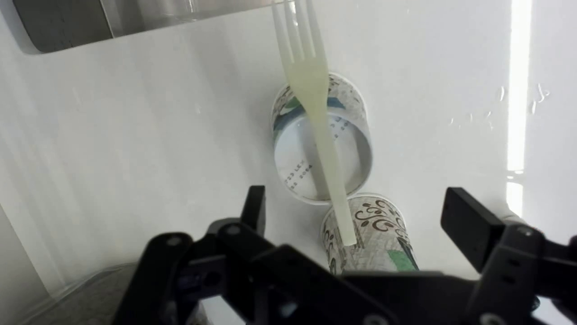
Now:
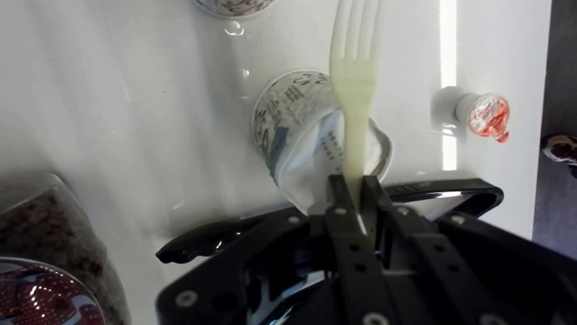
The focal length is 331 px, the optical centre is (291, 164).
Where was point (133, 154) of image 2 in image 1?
hidden
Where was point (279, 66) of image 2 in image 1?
hidden
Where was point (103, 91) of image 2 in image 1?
[211, 208]
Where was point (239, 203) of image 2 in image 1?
hidden
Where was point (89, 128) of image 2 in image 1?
[200, 232]
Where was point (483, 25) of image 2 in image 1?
[525, 162]
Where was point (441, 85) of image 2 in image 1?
hidden
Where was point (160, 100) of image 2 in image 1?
hidden
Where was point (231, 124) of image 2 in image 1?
[304, 233]
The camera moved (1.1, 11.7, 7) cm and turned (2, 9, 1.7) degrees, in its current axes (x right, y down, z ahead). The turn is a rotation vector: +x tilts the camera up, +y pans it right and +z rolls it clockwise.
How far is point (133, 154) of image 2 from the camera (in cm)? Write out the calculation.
Same point in image 1: hidden, so can't triangulate
Depth ≈ 27.1 cm
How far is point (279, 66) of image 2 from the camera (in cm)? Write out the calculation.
Same point in image 1: hidden, so can't triangulate
Depth ≈ 26.2 cm
